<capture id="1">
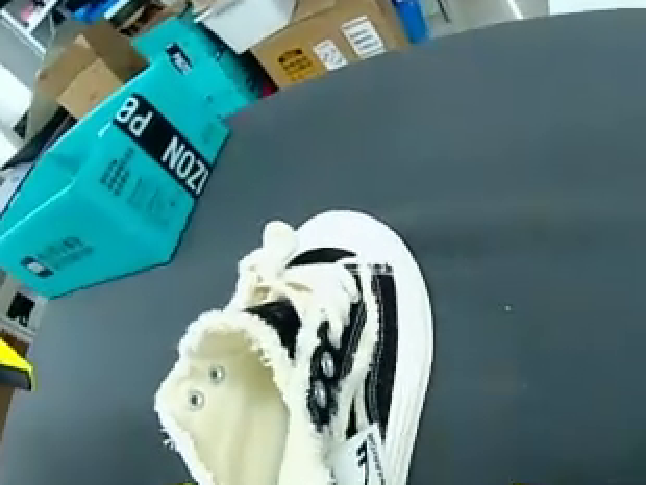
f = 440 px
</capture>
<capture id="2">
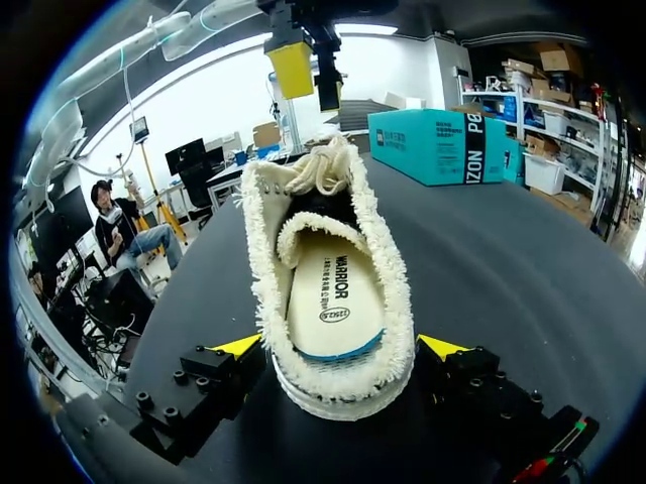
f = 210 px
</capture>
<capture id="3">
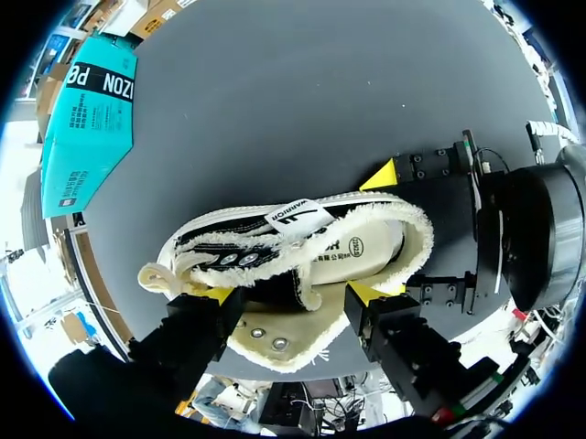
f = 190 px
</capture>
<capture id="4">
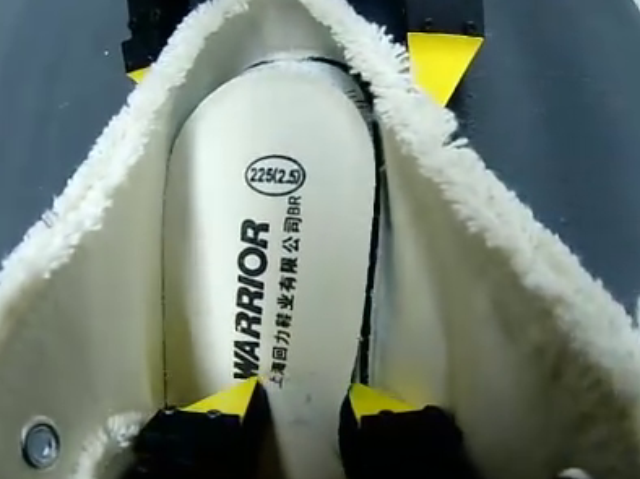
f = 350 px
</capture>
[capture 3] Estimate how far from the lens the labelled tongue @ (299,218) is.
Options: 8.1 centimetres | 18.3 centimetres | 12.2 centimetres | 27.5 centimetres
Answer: 12.2 centimetres
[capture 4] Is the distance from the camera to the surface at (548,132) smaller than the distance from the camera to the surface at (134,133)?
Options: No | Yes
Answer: No
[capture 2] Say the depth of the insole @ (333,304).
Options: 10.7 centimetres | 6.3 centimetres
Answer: 10.7 centimetres
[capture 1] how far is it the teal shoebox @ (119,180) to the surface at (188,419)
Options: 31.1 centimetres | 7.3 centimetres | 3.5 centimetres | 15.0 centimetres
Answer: 31.1 centimetres
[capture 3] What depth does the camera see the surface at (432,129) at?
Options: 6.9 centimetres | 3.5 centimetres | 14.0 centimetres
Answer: 14.0 centimetres
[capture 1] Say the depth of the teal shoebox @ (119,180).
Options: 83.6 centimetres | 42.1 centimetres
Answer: 42.1 centimetres
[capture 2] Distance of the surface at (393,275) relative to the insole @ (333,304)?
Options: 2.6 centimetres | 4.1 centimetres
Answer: 4.1 centimetres
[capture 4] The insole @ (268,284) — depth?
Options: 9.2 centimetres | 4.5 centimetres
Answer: 9.2 centimetres
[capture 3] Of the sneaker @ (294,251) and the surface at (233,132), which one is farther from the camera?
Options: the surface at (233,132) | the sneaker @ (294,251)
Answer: the surface at (233,132)
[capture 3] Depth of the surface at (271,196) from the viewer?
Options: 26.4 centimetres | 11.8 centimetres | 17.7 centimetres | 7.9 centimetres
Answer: 17.7 centimetres
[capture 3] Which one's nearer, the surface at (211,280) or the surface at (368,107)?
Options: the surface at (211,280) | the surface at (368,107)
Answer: the surface at (211,280)
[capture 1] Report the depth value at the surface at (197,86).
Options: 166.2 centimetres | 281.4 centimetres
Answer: 166.2 centimetres
